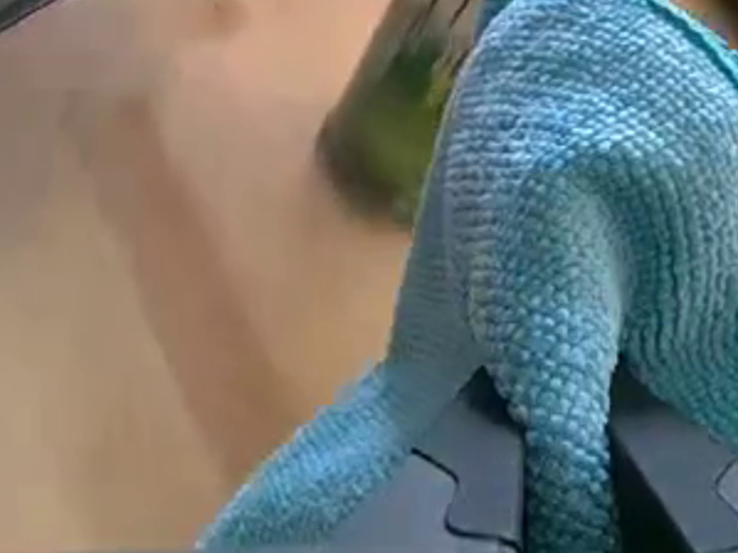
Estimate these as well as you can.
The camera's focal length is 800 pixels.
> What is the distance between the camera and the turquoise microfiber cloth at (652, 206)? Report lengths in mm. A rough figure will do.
~89 millimeters.
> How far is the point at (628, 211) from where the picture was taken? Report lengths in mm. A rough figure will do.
~90 millimeters.
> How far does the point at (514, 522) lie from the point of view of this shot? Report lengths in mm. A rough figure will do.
~63 millimeters.
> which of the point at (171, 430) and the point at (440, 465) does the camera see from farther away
The point at (171, 430).
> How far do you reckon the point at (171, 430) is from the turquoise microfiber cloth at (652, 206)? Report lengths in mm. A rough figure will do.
~200 millimeters.
